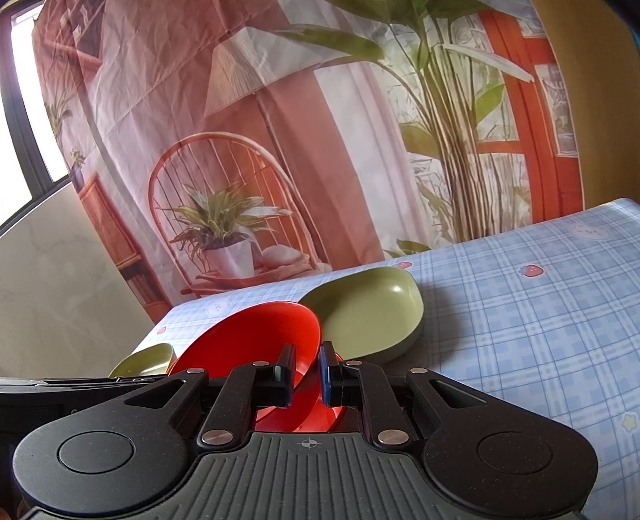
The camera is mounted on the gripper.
Query: From the blue checked worktop @ [539, 340], how far is pixel [446, 125]?
Result: 33.4cm
Query: The blue checked worktop @ [539, 340] — depth?
Result: 19.9cm
Query: farther from camera: pixel [451, 383] or pixel [182, 110]?
Result: pixel [182, 110]
Query: Is pixel [487, 196] nearer to the camera than pixel [83, 255], or the other way round?
Result: pixel [487, 196]
Query: Does the camera see pixel [446, 125] at a greater distance than pixel [160, 268]? (Y/N)
Result: N
Query: Depth to pixel [187, 80], please.
Result: 45.0cm
